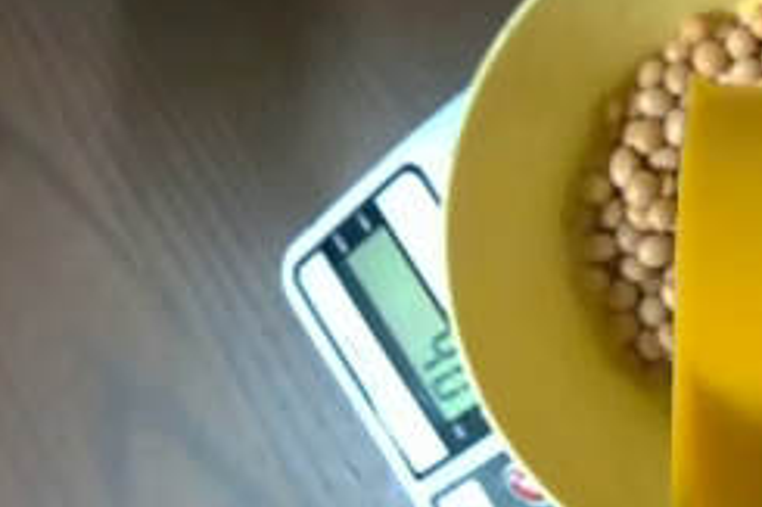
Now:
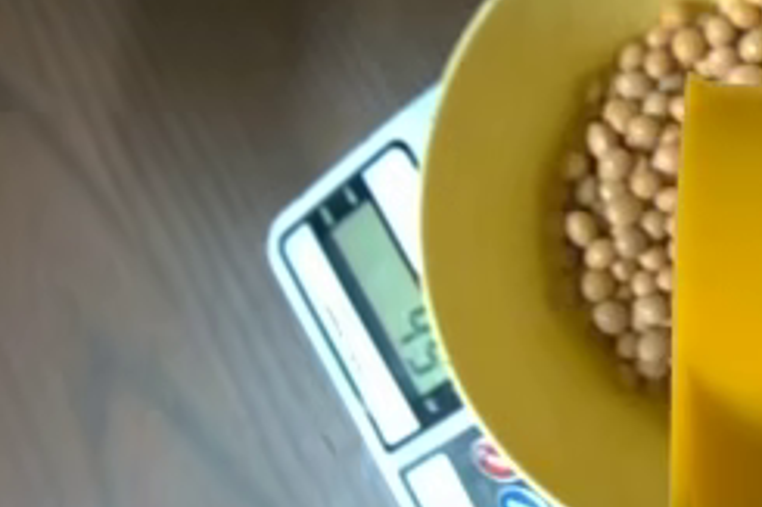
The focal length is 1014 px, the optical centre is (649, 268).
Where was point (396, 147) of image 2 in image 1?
[408, 171]
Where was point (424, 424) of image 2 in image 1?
[453, 451]
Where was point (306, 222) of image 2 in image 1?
[320, 249]
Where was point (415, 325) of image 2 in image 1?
[438, 350]
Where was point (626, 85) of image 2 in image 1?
[647, 103]
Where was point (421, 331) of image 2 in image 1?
[445, 356]
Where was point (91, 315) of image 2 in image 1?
[104, 351]
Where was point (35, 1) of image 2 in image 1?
[27, 34]
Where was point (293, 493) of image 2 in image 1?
out of view
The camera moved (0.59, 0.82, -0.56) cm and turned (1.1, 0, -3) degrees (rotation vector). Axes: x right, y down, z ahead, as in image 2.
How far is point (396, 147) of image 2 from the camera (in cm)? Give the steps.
In image 1: (408, 171)
Lens distortion: small
Without the rotation = (408, 171) rotated by (-1.1, 0, 3) degrees = (413, 178)
Parallax in y = 178 - 147 = 31 px
Pixels from centre = 178 - 268 = -90 px
Depth = (focal length * move down - pixels from centre * move ahead) / parallax = (1014 * 0.82 - (-90) * (-0.56)) / 31 = (831.48 - 50.4) / 31 = 781.08 / 31 = 25.2 cm
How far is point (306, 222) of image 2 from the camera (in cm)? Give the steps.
In image 1: (320, 249)
Lens distortion: small
Without the rotation = (320, 249) rotated by (-1.1, 0, 3) degrees = (321, 251)
Parallax in y = 251 - 222 = 29 px
Pixels from centre = 251 - 268 = -17 px
Depth = (focal length * move down - pixels from centre * move ahead) / parallax = (1014 * 0.82 - (-17) * (-0.56)) / 29 = (831.48 - 9.52) / 29 = 821.96 / 29 = 28.3 cm
